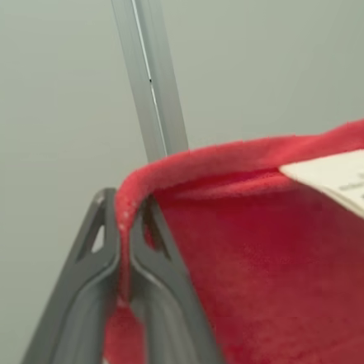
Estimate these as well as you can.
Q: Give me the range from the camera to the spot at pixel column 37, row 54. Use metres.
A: about 0.567 m
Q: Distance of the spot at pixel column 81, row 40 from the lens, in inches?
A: about 23.2 in
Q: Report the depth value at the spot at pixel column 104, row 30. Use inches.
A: about 23.6 in
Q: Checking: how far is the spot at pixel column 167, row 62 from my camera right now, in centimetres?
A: about 65.1 cm
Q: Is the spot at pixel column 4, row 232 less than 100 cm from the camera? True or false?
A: true
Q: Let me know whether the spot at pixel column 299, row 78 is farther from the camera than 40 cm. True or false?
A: true
